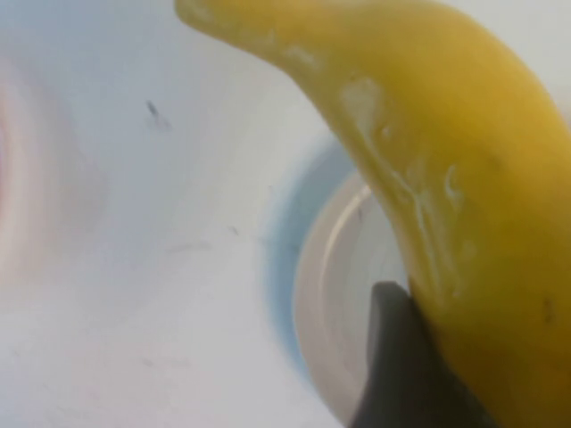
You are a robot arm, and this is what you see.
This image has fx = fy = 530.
Estimate the camera's range to the spot at pixel 300,268.
Answer: 27.5 cm from the camera.
Tell me how far into the scene the spot at pixel 164,271 sits, measured from the camera.
Answer: 27.7 cm, roughly.
What's the camera depth reading for the spot at pixel 206,78?
Answer: Roughly 27.1 cm.
Is the separation between the spot at pixel 150,386 and the camera under 40 cm? Reply YES or NO.
Answer: YES
the depth at the spot at pixel 330,316?
Answer: Looks like 29.3 cm.
what depth is the spot at pixel 171,30 at
Answer: 26.8 cm from the camera.
At what distance from the camera does the spot at pixel 347,235 appear?
Answer: Close to 29.0 cm.
